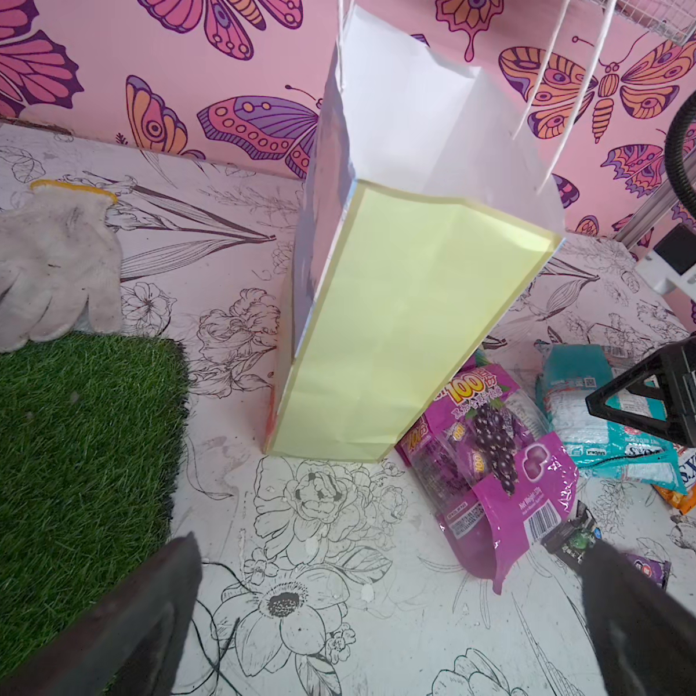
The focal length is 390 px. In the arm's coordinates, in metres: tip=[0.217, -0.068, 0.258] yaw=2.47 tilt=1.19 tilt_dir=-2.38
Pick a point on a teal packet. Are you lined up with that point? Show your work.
Teal packet: at (612, 450)
Where the gripper would land, going straight down: (265, 650)
Offset right in the image ≈ 0.342 m
Offset up in the image ≈ 0.168 m
Image right, in the arm's axes = (cos(yaw), sin(yaw)) = (cos(2.47), sin(2.47)) = (-0.783, 0.622)
Image up, in the arm's axes = (-sin(yaw), cos(yaw)) = (-0.622, -0.783)
Move = offset right × image right + offset up × image up = 0.342 × (-0.783, 0.622) + 0.168 × (-0.622, -0.783) = (-0.372, 0.081) m
New position = tip + move = (0.217, -0.068) + (-0.372, 0.081) = (-0.155, 0.013) m
Distance to move = √((-0.372)² + 0.081²) = 0.381 m
Lined up (within 0.02 m)? 0.381 ≥ 0.02, so no
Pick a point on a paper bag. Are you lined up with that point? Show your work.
Paper bag: at (430, 221)
Where the gripper would land, going straight down: (265, 650)
Offset right in the image ≈ 0.018 m
Offset up in the image ≈ 0.128 m
Image right, in the arm's axes = (cos(yaw), sin(yaw)) = (cos(2.47), sin(2.47)) = (-0.783, 0.622)
Image up, in the arm's axes = (-sin(yaw), cos(yaw)) = (-0.622, -0.783)
Move = offset right × image right + offset up × image up = 0.018 × (-0.783, 0.622) + 0.128 × (-0.622, -0.783) = (-0.094, -0.089) m
New position = tip + move = (0.217, -0.068) + (-0.094, -0.089) = (0.123, -0.157) m
Distance to move = √((-0.094)² + (-0.089)²) = 0.129 m
Lined up (within 0.02 m)? 0.129 ≥ 0.02, so no
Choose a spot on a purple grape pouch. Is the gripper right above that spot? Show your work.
Purple grape pouch: at (496, 472)
Where the gripper would land, going straight down: (265, 650)
Offset right in the image ≈ 0.169 m
Offset up in the image ≈ 0.115 m
Image right, in the arm's axes = (cos(yaw), sin(yaw)) = (cos(2.47), sin(2.47)) = (-0.783, 0.622)
Image up, in the arm's axes = (-sin(yaw), cos(yaw)) = (-0.622, -0.783)
Move = offset right × image right + offset up × image up = 0.169 × (-0.783, 0.622) + 0.115 × (-0.622, -0.783) = (-0.204, 0.015) m
New position = tip + move = (0.217, -0.068) + (-0.204, 0.015) = (0.013, -0.053) m
Distance to move = √((-0.204)² + 0.015²) = 0.205 m
Lined up (within 0.02 m)? 0.205 ≥ 0.02, so no
